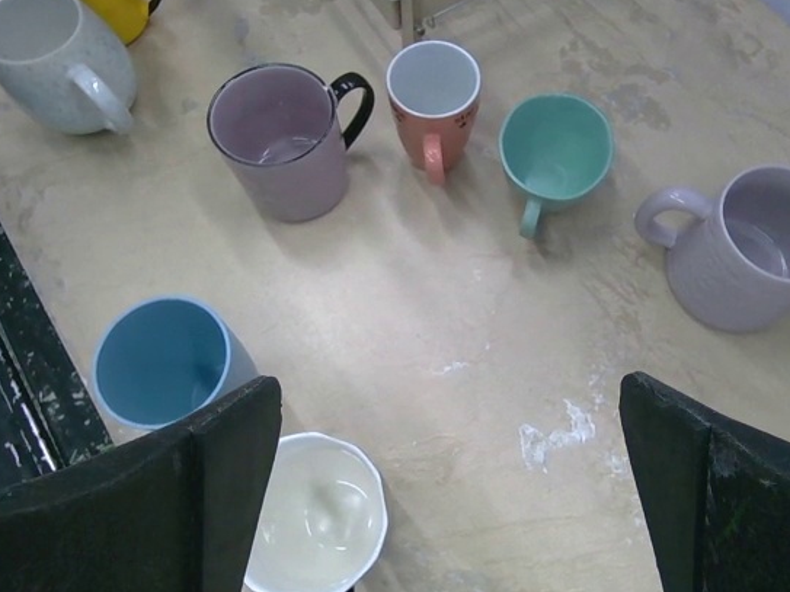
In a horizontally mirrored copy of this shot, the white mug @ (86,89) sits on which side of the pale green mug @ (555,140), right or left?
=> Right
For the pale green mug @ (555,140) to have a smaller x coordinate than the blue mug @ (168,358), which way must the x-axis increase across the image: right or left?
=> Left
